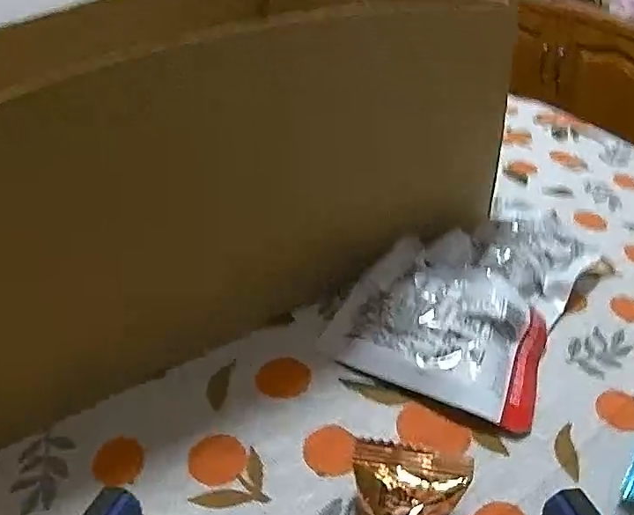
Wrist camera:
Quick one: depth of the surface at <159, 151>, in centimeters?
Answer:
Close to 15.8 cm.
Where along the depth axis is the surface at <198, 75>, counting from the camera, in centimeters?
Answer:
That's 15.2 cm.
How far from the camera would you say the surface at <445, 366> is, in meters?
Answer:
I'd estimate 0.185 m.
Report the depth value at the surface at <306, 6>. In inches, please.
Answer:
13.4 in or so.
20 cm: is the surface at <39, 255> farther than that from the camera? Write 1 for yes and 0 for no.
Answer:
0
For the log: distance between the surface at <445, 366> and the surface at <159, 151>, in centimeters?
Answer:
Somewhere around 12.0 cm.
